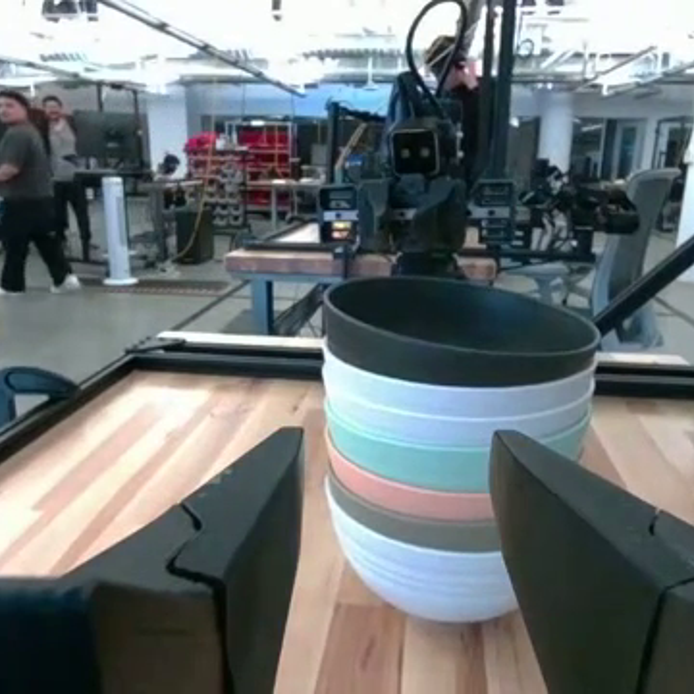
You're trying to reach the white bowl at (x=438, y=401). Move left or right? Relative to my fingers, the white bowl at (x=438, y=401) is on my right.
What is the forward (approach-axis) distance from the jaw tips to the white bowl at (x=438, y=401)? Counting only the direction the gripper points, the white bowl at (x=438, y=401) is ahead of the jaw tips by 16.8 centimetres.
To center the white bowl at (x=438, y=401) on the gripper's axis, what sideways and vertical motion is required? The sideways and vertical offset from the gripper's axis to the white bowl at (x=438, y=401) is 3.0 centimetres right and 6.5 centimetres down.
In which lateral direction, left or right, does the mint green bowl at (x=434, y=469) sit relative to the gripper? With the gripper as reference, the mint green bowl at (x=434, y=469) sits to the right.
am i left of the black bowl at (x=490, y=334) Yes
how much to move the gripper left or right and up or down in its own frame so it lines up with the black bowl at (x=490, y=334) The alignment correction needed for the black bowl at (x=490, y=334) in the gripper frame is 7.7 centimetres right and 6.9 centimetres down.
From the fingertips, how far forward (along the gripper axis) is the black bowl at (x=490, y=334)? Along where the gripper points, the separation between its tips and the black bowl at (x=490, y=334) is 28.0 centimetres.
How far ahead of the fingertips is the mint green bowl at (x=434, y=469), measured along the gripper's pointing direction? Measured along the approach axis, the fingertips are short of the mint green bowl at (x=434, y=469) by 16.6 centimetres.
